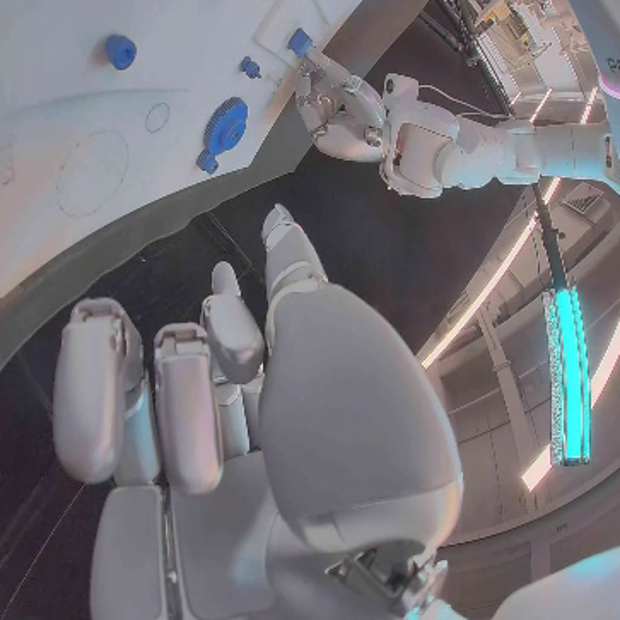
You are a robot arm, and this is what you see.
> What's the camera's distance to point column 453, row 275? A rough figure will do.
119 centimetres
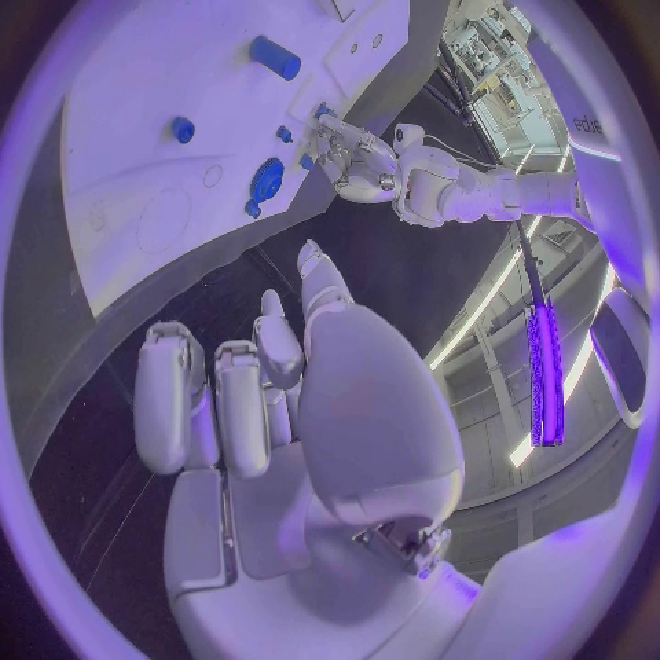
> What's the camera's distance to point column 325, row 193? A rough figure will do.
57 centimetres
